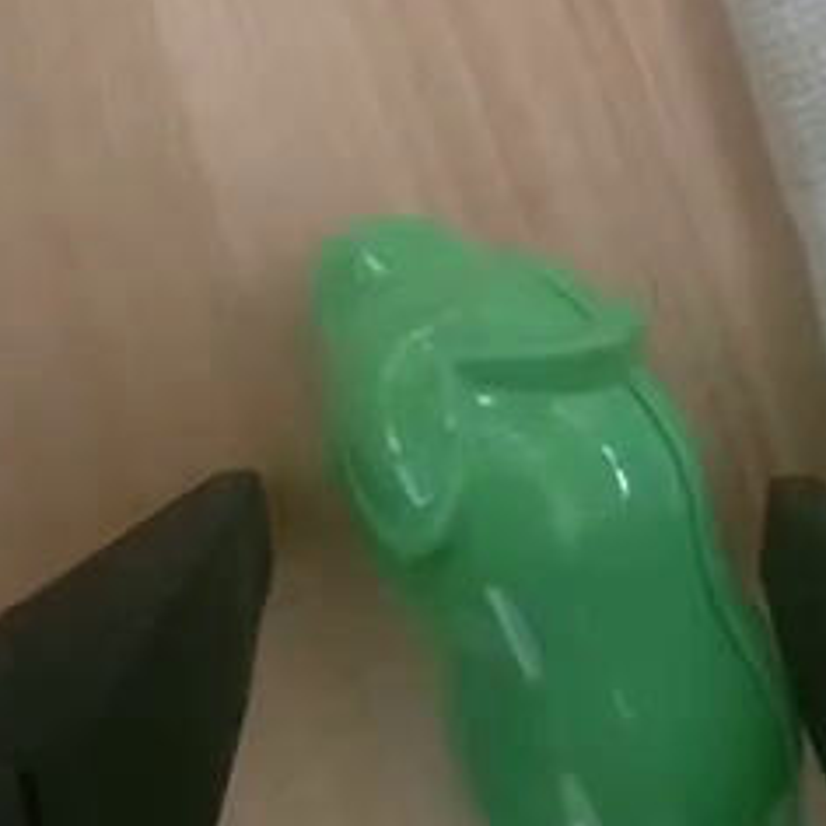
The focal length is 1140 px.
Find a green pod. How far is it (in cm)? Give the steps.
Location: (516, 460)
Edges: (445, 661), (718, 544)
Size in the image = sqrt((718 - 445)**2 + (661 - 544)**2) = 297 px
Physical size ~ 2.6 cm
Depth = focal length * physical size / size in the image = 1140 * 2.6 / 297 = 10.0 cm
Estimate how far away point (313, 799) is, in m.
0.113
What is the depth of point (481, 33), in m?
0.111
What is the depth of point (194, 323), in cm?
11.0
